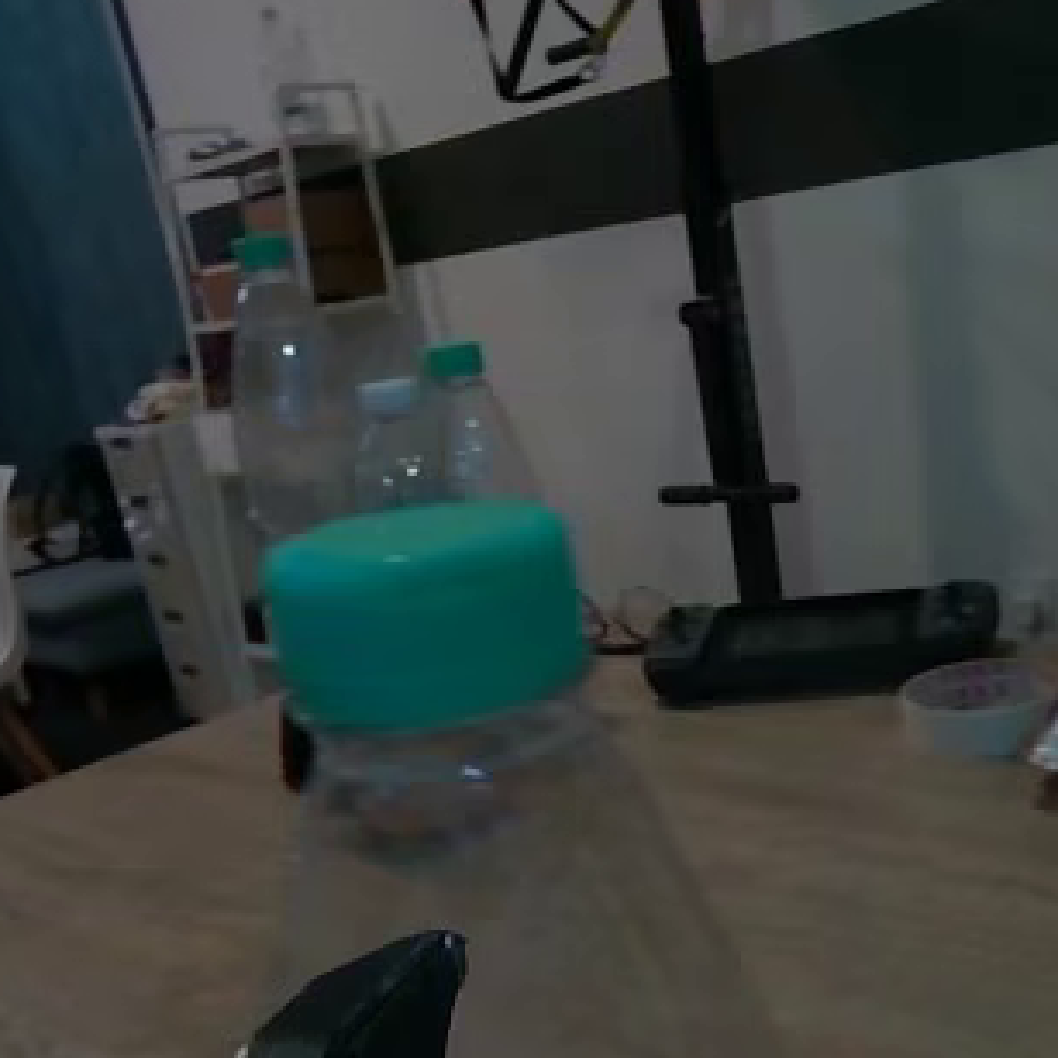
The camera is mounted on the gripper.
the bottle @ (294,432) or the teal cap @ (432,615) nearer to camera -> The teal cap
Hey, how wide's the teal cap @ (432,615)? -> 3 centimetres
